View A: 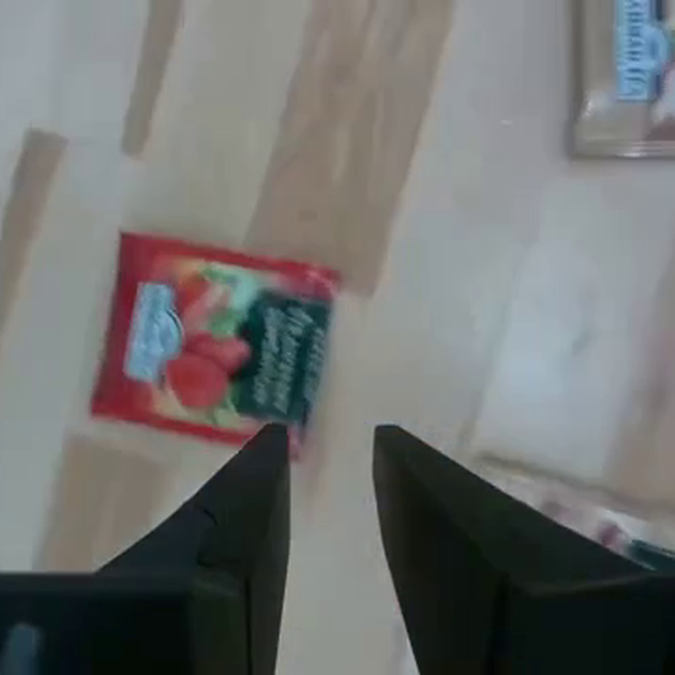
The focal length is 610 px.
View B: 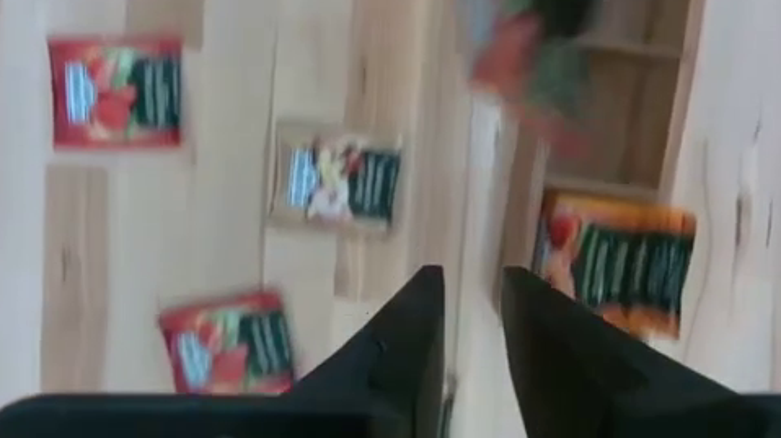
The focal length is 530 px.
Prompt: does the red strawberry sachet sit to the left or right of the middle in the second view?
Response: left

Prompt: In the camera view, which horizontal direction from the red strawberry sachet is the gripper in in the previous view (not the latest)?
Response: right

